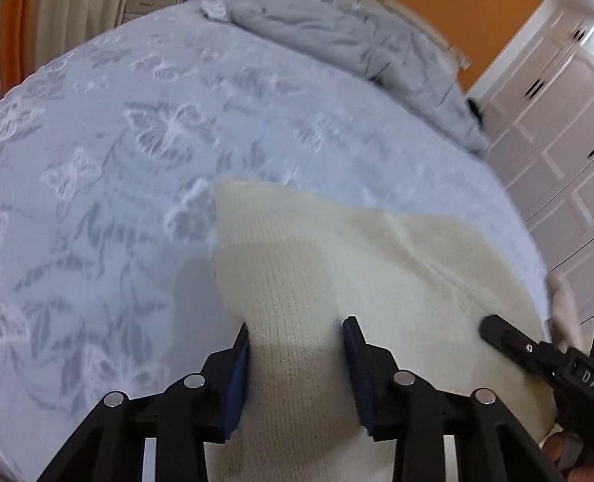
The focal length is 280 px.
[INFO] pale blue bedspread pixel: column 116, row 194
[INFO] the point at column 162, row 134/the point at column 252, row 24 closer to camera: point at column 162, row 134
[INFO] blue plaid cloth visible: 0
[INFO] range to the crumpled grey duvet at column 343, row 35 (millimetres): 946
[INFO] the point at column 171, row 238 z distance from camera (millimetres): 228
